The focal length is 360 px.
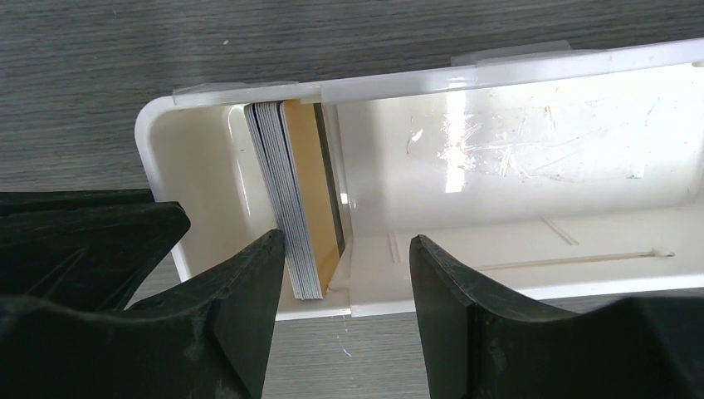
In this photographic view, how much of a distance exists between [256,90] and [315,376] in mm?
203

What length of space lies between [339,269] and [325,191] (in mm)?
42

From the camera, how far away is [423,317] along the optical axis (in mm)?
121

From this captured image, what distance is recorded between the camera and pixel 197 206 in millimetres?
158

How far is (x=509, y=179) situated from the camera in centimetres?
19.5

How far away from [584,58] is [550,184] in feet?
0.327

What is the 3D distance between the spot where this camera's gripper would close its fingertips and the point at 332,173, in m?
0.058

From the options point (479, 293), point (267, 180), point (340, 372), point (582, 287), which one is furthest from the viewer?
point (340, 372)

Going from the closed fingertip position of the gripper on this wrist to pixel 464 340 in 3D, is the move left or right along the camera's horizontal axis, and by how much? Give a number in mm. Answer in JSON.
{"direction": "right", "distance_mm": 27}

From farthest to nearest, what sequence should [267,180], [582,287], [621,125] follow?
[621,125]
[582,287]
[267,180]

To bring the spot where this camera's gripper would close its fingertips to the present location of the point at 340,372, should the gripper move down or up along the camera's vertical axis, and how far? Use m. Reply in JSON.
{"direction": "down", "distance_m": 0.102}

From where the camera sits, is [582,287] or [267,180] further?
[582,287]

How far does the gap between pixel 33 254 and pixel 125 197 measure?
3.6 cm

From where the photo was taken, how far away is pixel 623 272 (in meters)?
0.165

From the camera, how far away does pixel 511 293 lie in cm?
8.4

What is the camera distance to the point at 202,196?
0.164 meters

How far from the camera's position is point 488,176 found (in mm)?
195

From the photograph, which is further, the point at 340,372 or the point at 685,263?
the point at 340,372

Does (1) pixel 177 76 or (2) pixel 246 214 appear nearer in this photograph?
(1) pixel 177 76

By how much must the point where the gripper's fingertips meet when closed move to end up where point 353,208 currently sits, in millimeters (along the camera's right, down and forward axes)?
(3, -13, 55)

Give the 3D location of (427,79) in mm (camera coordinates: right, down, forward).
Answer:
(24, -40, 118)

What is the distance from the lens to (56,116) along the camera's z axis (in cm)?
18.9

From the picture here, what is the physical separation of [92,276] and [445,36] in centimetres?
17.6

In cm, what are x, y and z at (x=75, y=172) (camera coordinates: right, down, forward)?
(-15.7, -1.6, 20.0)

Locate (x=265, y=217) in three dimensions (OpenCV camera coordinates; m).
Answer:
(-0.051, 0.009, 0.207)

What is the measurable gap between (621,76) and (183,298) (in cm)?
21.7

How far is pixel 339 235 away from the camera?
0.643 feet
